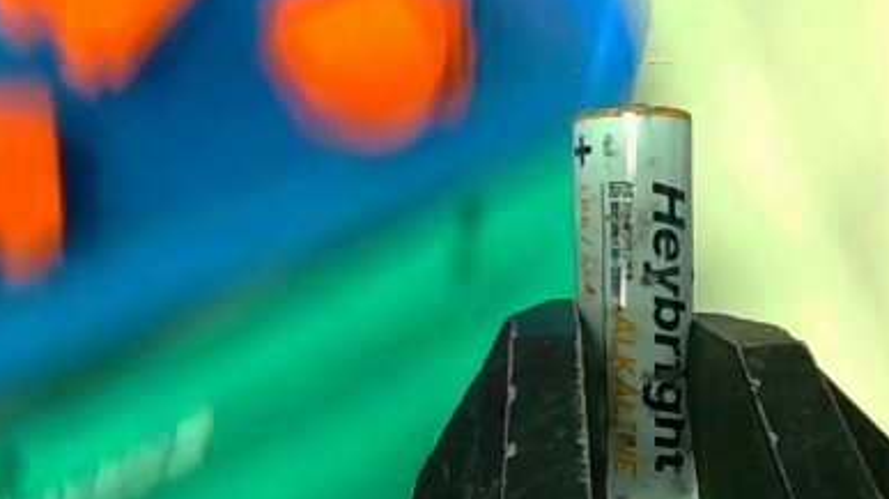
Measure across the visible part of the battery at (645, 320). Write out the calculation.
Physical size ≈ 1.2 cm
Edges: (589, 322), (690, 320)
Size in pixels = sqrt((690 - 589)^2 + (322 - 320)^2) = 101 px
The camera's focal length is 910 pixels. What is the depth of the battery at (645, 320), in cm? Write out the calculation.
Distance from the camera = focal length * physical size / size in pixels = 910 * 1.2 / 101 = 10.8 cm
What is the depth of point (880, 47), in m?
0.27
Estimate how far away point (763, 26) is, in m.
0.25
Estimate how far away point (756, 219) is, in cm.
25.6
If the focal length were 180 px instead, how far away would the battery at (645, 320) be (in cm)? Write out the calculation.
Distance from the camera = focal length * physical size / size in pixels = 180 * 1.2 / 101 = 2.1 cm
